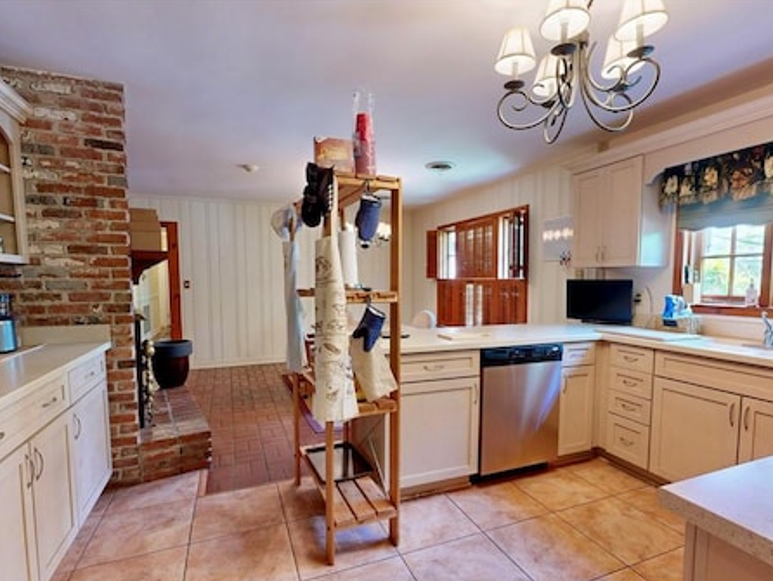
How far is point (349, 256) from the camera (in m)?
1.818
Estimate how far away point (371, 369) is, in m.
1.899
